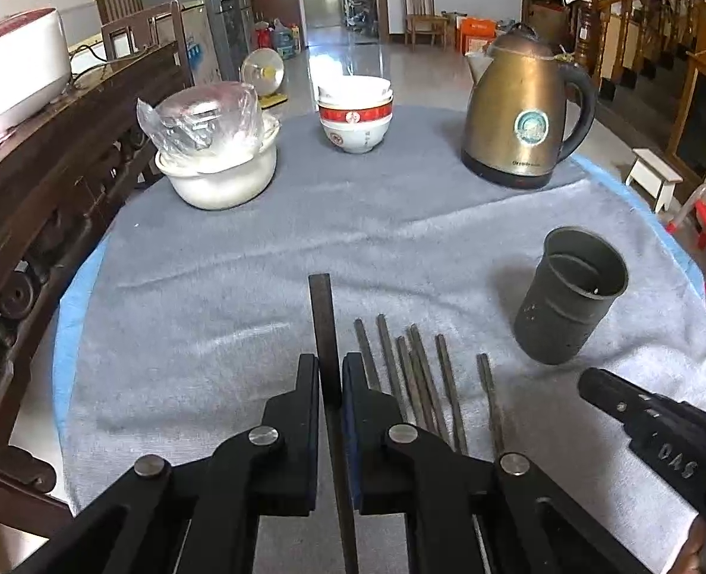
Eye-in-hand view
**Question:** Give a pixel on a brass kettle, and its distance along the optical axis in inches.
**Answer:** (521, 118), 16 in

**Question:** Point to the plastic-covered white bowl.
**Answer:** (218, 160)

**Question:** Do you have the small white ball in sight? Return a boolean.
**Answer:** False

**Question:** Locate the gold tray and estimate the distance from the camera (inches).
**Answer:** Not in this picture

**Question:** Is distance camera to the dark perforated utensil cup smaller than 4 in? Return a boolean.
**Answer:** False

